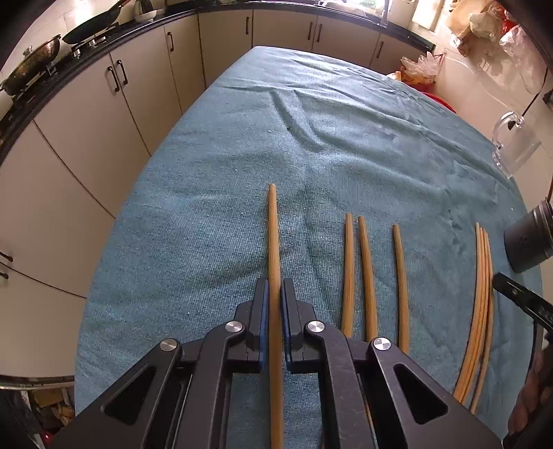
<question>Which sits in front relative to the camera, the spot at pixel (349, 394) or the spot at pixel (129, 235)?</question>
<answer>the spot at pixel (349, 394)</answer>
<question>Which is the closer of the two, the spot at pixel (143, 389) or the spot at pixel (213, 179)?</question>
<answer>the spot at pixel (143, 389)</answer>
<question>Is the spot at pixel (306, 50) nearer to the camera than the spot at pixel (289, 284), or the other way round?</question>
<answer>the spot at pixel (289, 284)</answer>
